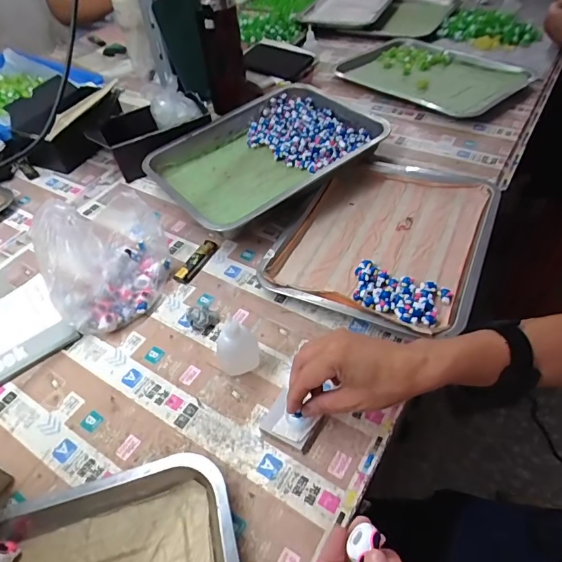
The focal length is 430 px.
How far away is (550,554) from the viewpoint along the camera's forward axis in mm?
443

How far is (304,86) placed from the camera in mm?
709

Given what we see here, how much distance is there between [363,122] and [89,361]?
0.532 meters

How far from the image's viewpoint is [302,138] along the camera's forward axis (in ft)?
2.224

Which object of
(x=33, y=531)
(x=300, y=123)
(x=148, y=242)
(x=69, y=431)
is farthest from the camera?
(x=300, y=123)

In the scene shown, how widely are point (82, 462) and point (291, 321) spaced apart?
26.5cm

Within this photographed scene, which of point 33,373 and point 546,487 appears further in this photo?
point 546,487

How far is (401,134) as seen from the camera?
27.40 inches

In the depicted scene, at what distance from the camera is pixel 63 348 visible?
0.517 meters

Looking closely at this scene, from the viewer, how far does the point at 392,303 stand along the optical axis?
502 millimetres

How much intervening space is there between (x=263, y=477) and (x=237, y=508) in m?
0.035

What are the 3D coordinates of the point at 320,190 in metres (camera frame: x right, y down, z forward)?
(0.060, -0.138, 0.646)

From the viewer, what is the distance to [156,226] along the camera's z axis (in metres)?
0.580

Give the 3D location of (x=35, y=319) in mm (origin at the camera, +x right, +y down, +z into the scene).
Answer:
(-313, 49, 543)

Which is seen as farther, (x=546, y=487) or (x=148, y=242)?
(x=546, y=487)

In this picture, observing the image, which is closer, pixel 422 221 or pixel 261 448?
pixel 261 448

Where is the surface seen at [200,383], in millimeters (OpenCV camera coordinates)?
(-90, 114, 474)

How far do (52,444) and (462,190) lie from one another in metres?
0.607

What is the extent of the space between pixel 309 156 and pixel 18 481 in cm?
55.1

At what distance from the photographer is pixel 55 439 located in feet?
1.444

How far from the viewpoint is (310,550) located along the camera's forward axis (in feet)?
1.161

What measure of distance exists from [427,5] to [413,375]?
98.0cm

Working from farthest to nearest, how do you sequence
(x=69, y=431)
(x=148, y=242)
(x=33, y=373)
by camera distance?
(x=148, y=242) > (x=33, y=373) > (x=69, y=431)
